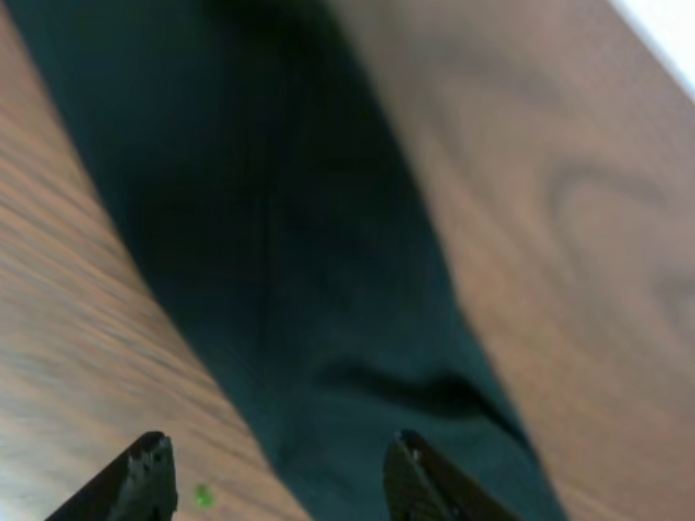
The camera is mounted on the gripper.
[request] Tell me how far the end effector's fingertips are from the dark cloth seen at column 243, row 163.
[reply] 11.4 cm
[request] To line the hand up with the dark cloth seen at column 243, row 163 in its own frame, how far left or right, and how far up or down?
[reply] left 1.3 cm, then up 2.9 cm
